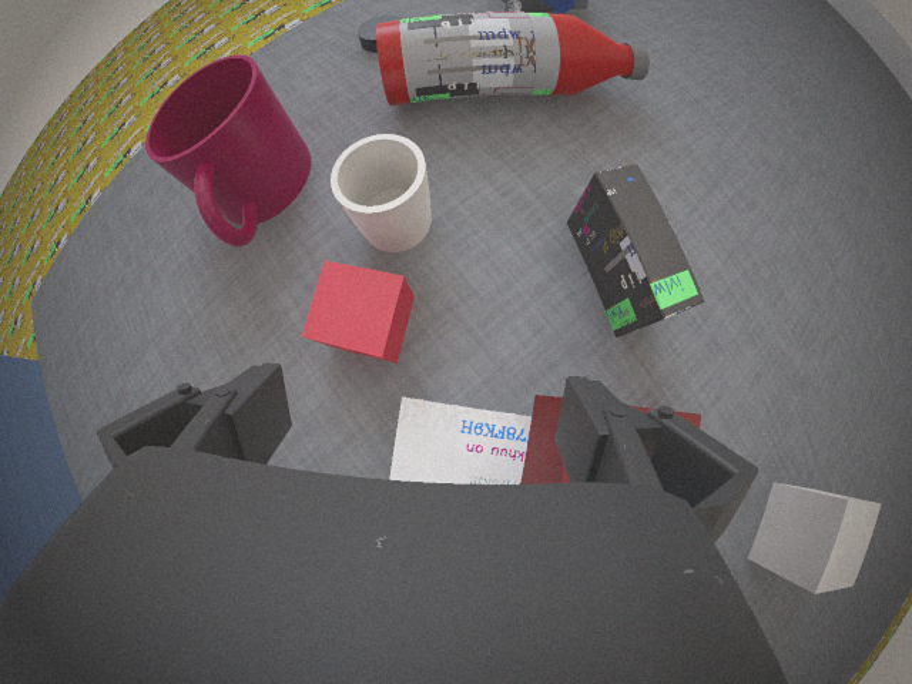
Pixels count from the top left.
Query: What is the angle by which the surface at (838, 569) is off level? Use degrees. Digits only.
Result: 0
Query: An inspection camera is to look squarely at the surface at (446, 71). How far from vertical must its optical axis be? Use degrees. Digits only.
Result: 72
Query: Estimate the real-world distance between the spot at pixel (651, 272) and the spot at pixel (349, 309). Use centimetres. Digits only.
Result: 14.2
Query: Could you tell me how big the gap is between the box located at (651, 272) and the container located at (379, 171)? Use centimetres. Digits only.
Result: 8.2
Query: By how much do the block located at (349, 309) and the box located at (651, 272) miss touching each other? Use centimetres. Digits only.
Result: 10.3
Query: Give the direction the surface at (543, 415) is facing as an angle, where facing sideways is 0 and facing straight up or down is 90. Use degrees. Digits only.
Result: 12
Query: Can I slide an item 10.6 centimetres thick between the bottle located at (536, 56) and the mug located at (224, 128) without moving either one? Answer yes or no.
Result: No.
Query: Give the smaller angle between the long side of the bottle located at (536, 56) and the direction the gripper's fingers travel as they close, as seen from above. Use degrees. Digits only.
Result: 8
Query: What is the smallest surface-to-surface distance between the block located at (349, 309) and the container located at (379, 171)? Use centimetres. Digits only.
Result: 2.2
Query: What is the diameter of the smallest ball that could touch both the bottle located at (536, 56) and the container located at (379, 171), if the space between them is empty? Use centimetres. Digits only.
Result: 5.9
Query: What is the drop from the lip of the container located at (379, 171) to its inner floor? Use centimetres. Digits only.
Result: 4.8
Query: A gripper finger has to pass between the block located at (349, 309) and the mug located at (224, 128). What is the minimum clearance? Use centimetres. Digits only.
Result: 5.6
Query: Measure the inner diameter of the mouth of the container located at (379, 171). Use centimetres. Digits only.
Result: 4.1
